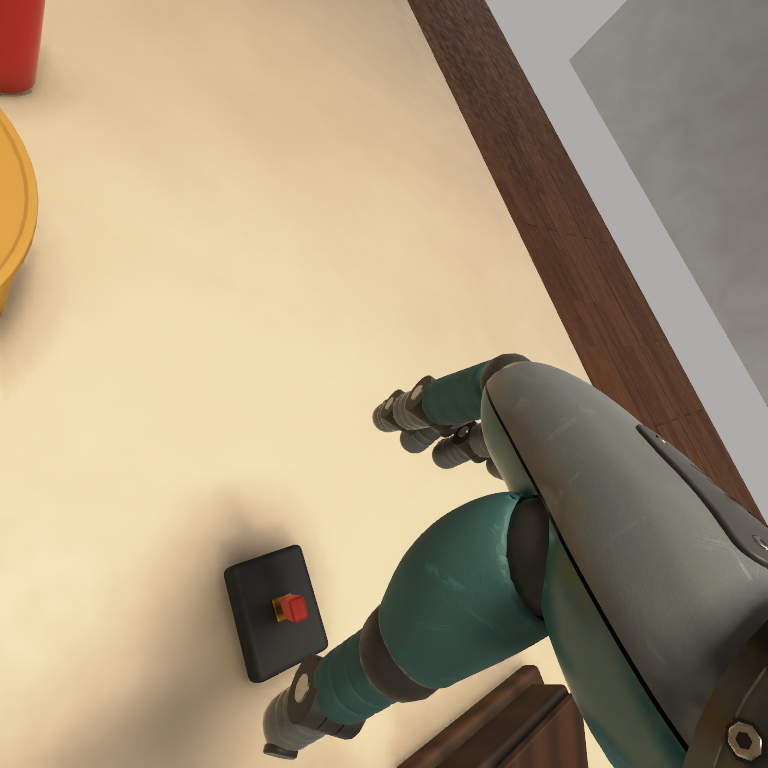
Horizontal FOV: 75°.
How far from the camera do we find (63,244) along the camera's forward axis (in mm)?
404

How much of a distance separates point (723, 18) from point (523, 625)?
671.6cm

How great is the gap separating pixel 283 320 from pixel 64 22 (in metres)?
0.367

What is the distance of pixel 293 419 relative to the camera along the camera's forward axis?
0.463 meters

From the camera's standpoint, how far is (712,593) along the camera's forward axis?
0.068 metres

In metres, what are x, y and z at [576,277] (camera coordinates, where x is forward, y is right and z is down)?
(3.370, 1.294, -0.716)

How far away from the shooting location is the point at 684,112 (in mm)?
5102

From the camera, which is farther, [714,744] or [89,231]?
[89,231]

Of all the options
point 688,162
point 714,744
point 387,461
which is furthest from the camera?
point 688,162

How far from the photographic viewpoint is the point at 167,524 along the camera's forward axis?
0.362 metres

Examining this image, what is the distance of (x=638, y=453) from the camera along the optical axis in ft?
0.309

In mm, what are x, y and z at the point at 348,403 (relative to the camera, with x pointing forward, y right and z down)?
(510, -36, 20)

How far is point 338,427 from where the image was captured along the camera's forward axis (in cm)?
49.0

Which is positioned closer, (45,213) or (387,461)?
(45,213)

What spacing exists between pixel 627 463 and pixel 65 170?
507 millimetres

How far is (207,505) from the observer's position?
1.262ft

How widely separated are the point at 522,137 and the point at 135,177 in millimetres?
4046

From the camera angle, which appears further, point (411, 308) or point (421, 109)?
point (421, 109)

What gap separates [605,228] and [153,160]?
4338mm

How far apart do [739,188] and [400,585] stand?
6116 millimetres

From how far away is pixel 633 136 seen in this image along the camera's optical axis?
5.480m

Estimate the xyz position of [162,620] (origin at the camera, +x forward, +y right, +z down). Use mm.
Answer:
(336, -148, 158)

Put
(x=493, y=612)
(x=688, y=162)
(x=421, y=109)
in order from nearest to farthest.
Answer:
(x=493, y=612), (x=421, y=109), (x=688, y=162)
